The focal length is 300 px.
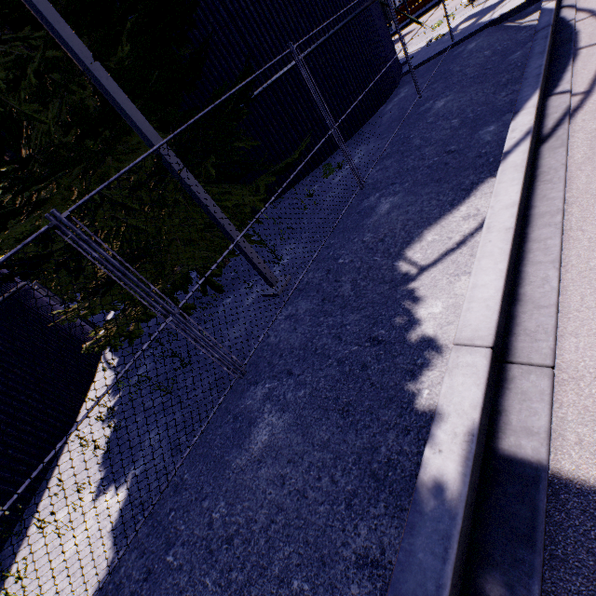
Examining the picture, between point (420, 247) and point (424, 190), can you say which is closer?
point (420, 247)

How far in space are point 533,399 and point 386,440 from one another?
1.37m

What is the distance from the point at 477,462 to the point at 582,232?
281 cm

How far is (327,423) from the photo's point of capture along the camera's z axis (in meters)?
3.44

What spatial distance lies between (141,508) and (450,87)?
12.0 m

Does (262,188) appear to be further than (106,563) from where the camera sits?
Yes

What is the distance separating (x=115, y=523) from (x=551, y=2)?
15312 mm

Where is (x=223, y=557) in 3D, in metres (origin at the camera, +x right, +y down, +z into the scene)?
(-0.74, 2.58, 2.96)

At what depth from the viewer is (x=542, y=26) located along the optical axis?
24.2 feet

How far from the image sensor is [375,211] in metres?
5.98

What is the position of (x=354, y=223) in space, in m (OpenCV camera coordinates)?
(1.17, -1.55, 6.17)

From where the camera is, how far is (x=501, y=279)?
3072 millimetres

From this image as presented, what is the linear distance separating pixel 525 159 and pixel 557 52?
15.4 ft

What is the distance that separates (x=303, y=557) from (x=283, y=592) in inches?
11.7

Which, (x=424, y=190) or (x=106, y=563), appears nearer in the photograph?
(x=106, y=563)

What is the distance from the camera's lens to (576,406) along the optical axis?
2279mm

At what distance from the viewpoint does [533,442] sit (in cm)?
222

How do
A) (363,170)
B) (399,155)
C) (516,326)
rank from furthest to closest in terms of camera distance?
1. (363,170)
2. (399,155)
3. (516,326)

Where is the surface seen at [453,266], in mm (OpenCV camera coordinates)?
(2218, -444, 4238)

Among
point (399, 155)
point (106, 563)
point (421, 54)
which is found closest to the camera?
point (106, 563)

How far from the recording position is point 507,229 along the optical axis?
138 inches

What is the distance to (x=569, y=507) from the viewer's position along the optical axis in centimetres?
195

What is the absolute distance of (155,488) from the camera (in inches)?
160
